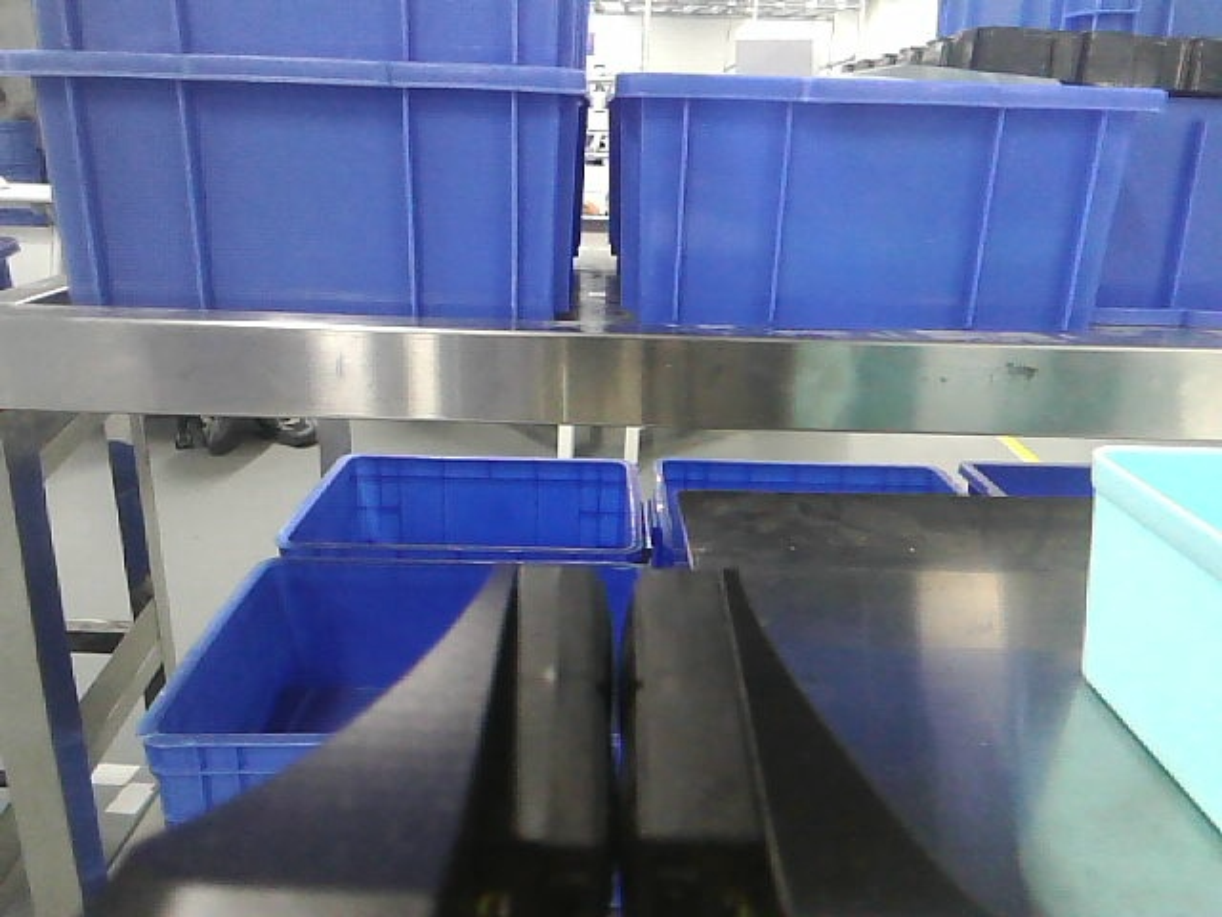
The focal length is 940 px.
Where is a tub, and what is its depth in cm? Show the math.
Pixel: (1156, 633)
Edge pixels: (1152, 447), (1152, 755)
Size in pixels = 755 - 447 = 308 px
Physical size ≈ 12.7 cm
Distance = focal length × physical size / size in pixels = 940 × 12.7 / 308 = 38.8 cm
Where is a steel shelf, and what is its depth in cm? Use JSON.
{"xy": [575, 373], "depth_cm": 59.4}
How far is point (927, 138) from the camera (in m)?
0.62
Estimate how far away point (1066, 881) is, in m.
0.31
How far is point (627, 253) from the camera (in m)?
0.66
